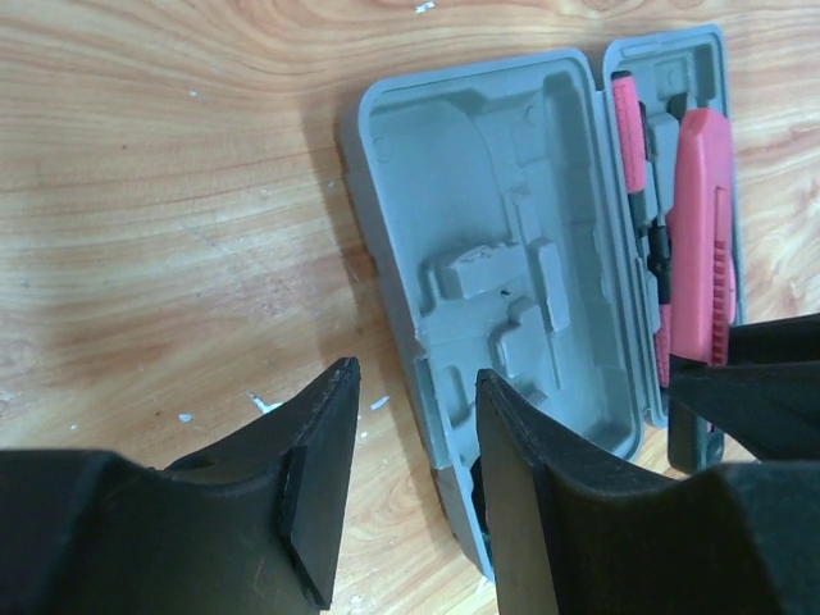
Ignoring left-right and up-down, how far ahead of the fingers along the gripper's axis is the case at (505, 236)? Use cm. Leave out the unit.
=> 8.2
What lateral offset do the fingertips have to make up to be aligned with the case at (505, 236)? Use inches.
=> 1.4 right
